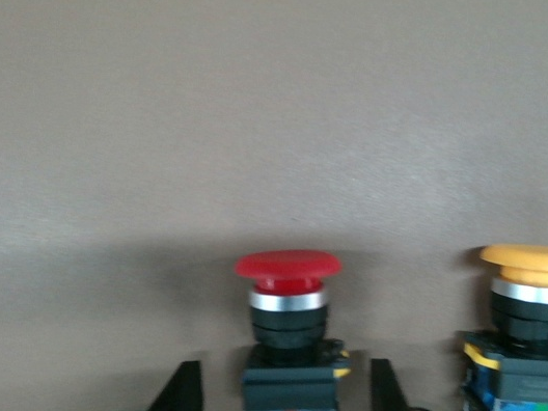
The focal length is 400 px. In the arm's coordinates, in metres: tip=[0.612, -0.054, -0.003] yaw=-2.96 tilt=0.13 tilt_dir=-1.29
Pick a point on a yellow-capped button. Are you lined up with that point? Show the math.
Yellow-capped button: pixel (527, 265)
Going straight down, the gripper lands at: (285, 376)
Error right in the picture ~ 0.088 m
Error up in the picture ~ 0.046 m
Picture right, in the arm's axes = (cos(yaw), sin(yaw)) = (cos(-2.96), sin(-2.96)) = (-0.984, -0.181)
Picture up, in the arm's axes = (-sin(yaw), cos(yaw)) = (0.181, -0.984)
Move = error right * picture right + error up * picture up = 0.088 * (-0.984, -0.181) + 0.046 * (0.181, -0.984) = (-0.078, -0.061) m
New position = tip + move = (0.612, -0.054) + (-0.078, -0.061) = (0.534, -0.115) m
Distance to move = sqrt((-0.078)**2 + (-0.061)**2) = 0.099 m
Lined up (within 0.02 m)? 0.099 >= 0.02, so no
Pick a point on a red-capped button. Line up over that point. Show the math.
Red-capped button: pixel (294, 272)
Going straight down, the gripper lands at: (285, 376)
Error right in the picture ~ 0.005 m
Error up in the picture ~ 0.045 m
Picture right, in the arm's axes = (cos(yaw), sin(yaw)) = (cos(-2.96), sin(-2.96)) = (-0.984, -0.181)
Picture up, in the arm's axes = (-sin(yaw), cos(yaw)) = (0.181, -0.984)
Move = error right * picture right + error up * picture up = 0.005 * (-0.984, -0.181) + 0.045 * (0.181, -0.984) = (0.003, -0.045) m
New position = tip + move = (0.612, -0.054) + (0.003, -0.045) = (0.615, -0.099) m
Distance to move = sqrt(0.003**2 + (-0.045)**2) = 0.045 m
Lined up already (within 0.02 m)? 0.045 >= 0.02, so no
